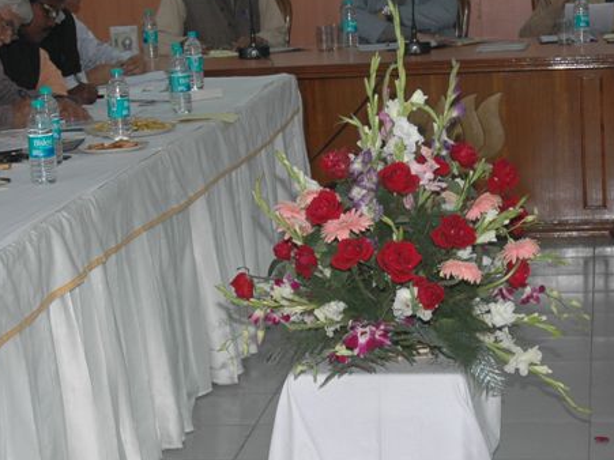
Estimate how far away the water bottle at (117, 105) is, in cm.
440.6
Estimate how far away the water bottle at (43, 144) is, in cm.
354.1
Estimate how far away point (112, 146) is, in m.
4.051
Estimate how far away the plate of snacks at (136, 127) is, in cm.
439.5
